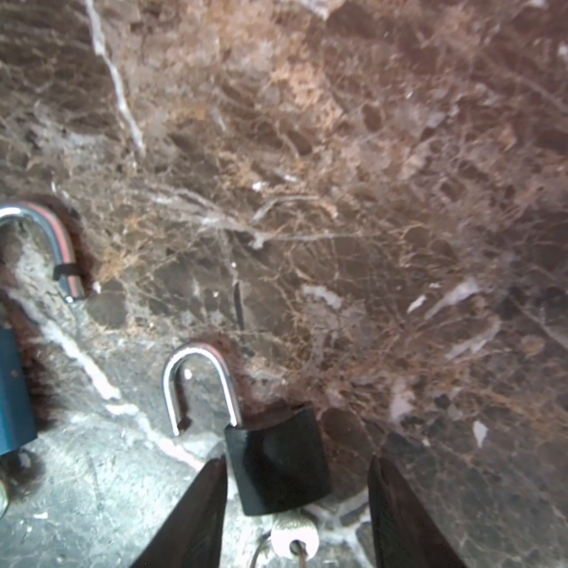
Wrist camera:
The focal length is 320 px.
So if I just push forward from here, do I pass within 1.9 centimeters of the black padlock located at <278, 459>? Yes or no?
Yes

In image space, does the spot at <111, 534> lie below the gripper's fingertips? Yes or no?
Yes.

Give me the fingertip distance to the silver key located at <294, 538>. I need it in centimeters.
It's 3.7 centimeters.

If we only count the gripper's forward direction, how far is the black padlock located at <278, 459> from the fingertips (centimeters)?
Estimated 1.0 centimeters.

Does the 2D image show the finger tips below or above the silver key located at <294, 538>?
The finger tips appear above the silver key located at <294, 538> in the 2D image.

